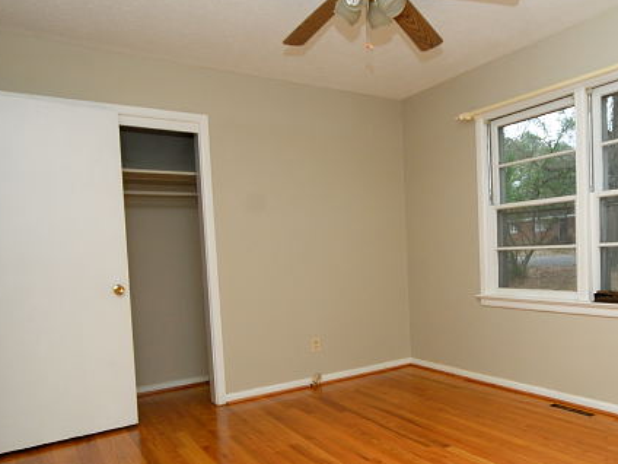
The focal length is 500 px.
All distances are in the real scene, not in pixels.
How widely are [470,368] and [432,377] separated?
1.24ft

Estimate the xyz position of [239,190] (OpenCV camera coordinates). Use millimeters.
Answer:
(-504, -305, 4169)

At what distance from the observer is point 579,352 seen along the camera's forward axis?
3.13 meters

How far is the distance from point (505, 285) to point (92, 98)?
3288 millimetres

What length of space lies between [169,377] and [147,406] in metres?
0.47

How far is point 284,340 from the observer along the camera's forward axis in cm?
425

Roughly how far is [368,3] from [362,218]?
2518mm

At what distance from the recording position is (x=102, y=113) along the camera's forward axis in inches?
144

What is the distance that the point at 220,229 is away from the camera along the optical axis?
161 inches

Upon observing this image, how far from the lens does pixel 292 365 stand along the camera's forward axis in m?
4.25

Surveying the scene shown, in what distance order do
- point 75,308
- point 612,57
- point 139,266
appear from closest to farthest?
point 612,57 → point 75,308 → point 139,266

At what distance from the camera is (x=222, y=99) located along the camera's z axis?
4170 mm

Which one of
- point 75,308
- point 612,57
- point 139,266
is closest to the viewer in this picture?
point 612,57

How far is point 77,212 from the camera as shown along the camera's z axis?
11.6 ft

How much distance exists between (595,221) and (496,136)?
3.80 feet

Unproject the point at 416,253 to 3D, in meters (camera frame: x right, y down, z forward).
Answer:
(1.05, 0.21, 4.73)

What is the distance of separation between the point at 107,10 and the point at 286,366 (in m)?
2.73

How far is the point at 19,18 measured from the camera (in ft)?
11.3

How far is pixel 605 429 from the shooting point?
268 cm

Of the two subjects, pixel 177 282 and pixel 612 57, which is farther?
pixel 177 282

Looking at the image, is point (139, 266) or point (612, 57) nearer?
point (612, 57)

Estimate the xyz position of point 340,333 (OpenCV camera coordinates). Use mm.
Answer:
(303, 922, 4477)
